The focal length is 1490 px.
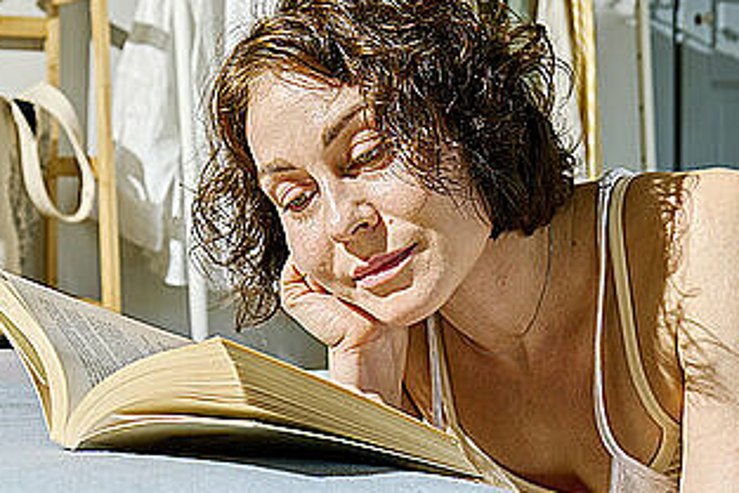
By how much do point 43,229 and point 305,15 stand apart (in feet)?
6.19

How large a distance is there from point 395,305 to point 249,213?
19cm

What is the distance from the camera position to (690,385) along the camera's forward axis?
3.20ft

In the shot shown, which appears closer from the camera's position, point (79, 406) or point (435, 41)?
point (79, 406)

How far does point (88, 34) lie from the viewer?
9.35 ft

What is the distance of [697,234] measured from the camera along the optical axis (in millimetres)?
995

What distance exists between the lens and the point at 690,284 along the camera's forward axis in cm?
99

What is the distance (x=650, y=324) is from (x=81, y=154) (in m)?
1.58

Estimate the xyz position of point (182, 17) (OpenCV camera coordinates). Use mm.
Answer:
(-322, -394, 2571)

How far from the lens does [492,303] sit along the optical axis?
1.08 metres

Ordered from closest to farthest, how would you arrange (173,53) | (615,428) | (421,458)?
(421,458) < (615,428) < (173,53)

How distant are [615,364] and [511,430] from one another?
5.4 inches

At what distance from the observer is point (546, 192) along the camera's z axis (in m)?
1.02

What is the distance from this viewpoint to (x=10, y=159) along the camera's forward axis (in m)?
2.45

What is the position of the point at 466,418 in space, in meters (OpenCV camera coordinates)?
(0.08, 0.14, 1.19)

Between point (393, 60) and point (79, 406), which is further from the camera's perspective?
point (393, 60)

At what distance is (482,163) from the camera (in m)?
0.94

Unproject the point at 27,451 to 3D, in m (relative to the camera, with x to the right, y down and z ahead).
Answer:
(-0.16, 0.10, 0.71)

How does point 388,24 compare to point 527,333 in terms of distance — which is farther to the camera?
point 527,333

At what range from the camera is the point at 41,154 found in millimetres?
2592

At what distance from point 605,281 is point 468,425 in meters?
0.20

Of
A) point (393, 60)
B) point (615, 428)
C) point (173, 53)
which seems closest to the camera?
point (393, 60)

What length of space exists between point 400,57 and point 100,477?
38 centimetres
